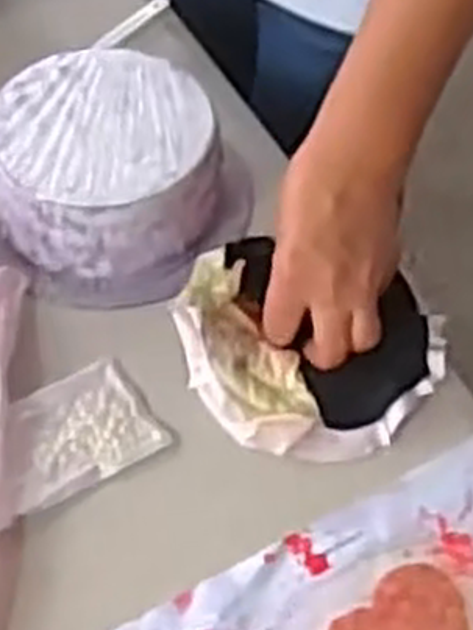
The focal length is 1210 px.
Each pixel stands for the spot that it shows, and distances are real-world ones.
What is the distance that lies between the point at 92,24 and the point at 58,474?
0.425 m

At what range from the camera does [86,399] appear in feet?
2.429

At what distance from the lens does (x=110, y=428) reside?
72.8 cm

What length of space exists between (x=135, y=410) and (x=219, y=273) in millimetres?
110

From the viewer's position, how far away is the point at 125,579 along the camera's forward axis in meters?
0.676

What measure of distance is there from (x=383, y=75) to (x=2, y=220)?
0.268m

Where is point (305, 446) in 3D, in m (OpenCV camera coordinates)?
(0.039, 0.076, 0.726)

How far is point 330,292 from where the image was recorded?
2.317 ft

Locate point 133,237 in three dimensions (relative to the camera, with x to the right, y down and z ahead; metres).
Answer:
(-0.065, -0.048, 0.761)

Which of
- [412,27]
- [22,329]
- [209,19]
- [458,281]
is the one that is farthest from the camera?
[458,281]

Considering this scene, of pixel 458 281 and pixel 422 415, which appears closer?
pixel 422 415

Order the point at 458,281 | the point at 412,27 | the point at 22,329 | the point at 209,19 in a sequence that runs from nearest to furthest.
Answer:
the point at 412,27 < the point at 22,329 < the point at 209,19 < the point at 458,281

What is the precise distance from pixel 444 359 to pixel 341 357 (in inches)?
2.47

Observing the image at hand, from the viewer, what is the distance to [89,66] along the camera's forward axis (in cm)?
80.0

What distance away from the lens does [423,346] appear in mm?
755

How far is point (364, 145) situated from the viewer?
2.299 ft

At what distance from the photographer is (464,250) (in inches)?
70.24

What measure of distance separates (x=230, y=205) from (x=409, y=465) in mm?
220

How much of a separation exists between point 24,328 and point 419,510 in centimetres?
26.3

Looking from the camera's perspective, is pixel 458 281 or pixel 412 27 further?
pixel 458 281

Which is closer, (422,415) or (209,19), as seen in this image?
(422,415)

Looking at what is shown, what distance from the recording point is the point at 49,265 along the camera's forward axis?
789mm

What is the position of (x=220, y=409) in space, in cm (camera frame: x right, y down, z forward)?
(-1.0, 5.6, 73.6)
